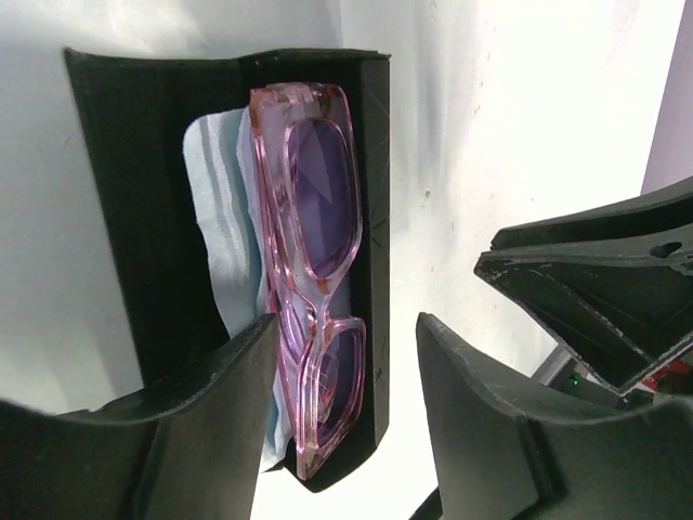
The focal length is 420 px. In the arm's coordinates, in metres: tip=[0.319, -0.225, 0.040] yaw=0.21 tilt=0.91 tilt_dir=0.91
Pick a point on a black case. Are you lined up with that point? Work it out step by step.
Black case: pixel (138, 105)
Going straight down, the gripper lands at: (336, 309)
Gap right in the picture ~ -0.050 m
Gap up in the picture ~ 0.069 m
Picture right, in the arm's axes = (cos(yaw), sin(yaw)) = (cos(0.21), sin(0.21)) = (0.978, 0.208)
Picture up, in the arm's axes = (-sin(yaw), cos(yaw)) = (-0.208, 0.978)
Move = gap right * picture right + gap up * picture up = -0.050 * (0.978, 0.208) + 0.069 * (-0.208, 0.978) = (-0.063, 0.057) m
Goal = tip + move = (0.319, -0.225) + (-0.063, 0.057) = (0.256, -0.168) m
Length of the move = sqrt((-0.063)**2 + 0.057**2) = 0.085 m
Lined up (within 0.02 m)? 0.085 >= 0.02, so no
